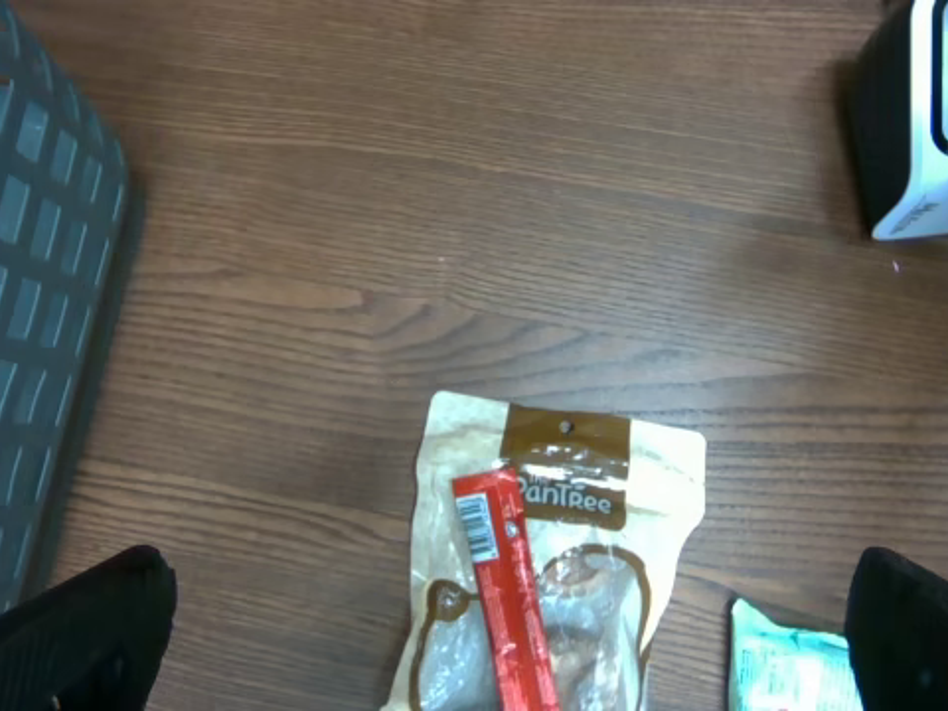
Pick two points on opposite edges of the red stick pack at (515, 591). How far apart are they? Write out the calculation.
Real size ~ 2.7 cm
Endpoints: (480, 599), (534, 588)
Size in pixels = sqrt((534 - 480)**2 + (599 - 588)**2) = 55 px
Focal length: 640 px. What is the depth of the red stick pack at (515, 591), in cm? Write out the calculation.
Distance from the camera = focal length * real size / size in pixels = 640 * 2.7 / 55 = 31.4 cm
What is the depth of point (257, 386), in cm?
36.5
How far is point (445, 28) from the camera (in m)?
0.407
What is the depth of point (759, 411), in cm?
36.7
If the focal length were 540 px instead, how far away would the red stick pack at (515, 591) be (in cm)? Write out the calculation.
Distance from the camera = focal length * real size / size in pixels = 540 * 2.7 / 55 = 26.5 cm
